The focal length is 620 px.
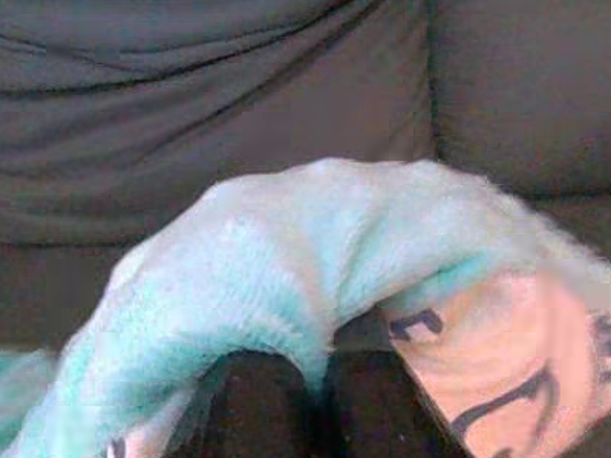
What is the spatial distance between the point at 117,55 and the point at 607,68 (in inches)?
14.47

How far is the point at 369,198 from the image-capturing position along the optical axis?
0.117m

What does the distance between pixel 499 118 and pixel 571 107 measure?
5.2 centimetres

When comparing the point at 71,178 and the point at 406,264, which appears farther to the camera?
the point at 71,178

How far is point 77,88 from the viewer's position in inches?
18.52

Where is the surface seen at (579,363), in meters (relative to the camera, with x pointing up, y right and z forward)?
(-0.030, 0.059, 0.139)

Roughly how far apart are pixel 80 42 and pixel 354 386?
1.477ft

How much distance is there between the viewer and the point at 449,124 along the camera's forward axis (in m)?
0.529

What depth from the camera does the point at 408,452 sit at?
6.6 centimetres

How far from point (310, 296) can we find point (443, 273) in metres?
0.037

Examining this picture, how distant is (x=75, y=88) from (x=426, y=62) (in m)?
0.279

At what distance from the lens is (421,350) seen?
11.8cm

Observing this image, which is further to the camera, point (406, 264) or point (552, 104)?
point (552, 104)

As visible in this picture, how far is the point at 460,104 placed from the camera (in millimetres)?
523

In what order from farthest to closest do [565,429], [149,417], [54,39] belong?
1. [54,39]
2. [565,429]
3. [149,417]

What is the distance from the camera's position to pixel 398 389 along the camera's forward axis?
2.98 inches

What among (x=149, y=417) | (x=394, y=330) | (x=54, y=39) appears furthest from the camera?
(x=54, y=39)

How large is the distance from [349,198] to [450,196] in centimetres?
2.3

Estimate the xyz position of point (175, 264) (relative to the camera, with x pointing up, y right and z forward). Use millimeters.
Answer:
(-6, -20, 96)

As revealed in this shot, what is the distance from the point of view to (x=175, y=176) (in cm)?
49.5

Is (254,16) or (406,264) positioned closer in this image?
(406,264)

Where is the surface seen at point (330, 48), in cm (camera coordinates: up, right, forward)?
(13.9, 1.8, 49.4)

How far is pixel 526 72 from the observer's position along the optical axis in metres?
0.505
